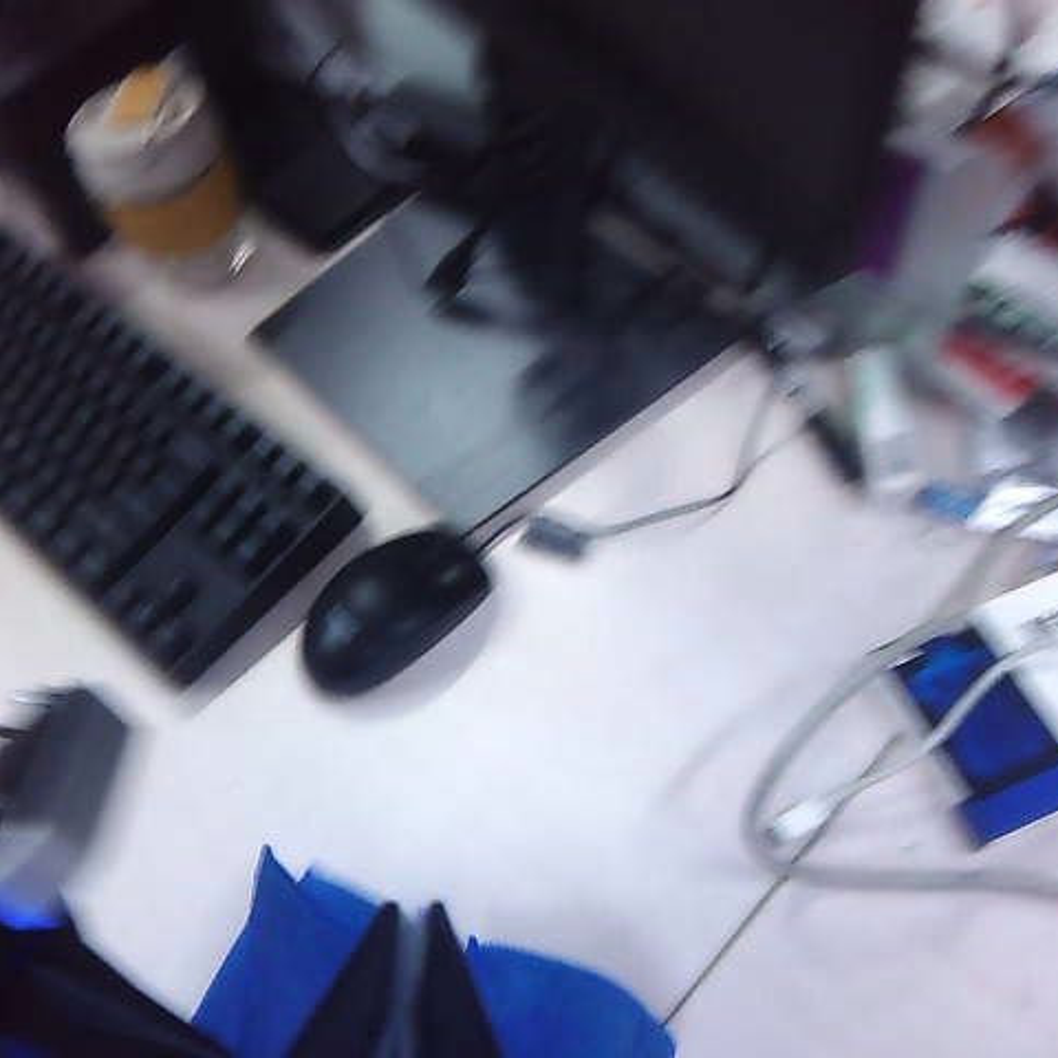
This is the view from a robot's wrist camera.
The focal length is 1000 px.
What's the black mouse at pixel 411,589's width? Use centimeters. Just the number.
6.2

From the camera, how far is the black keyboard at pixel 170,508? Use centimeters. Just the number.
55.4

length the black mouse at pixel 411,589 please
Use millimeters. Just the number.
104

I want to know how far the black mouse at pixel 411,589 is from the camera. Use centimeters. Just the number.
51.6

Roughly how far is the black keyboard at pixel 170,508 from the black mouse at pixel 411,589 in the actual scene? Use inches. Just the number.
5.8

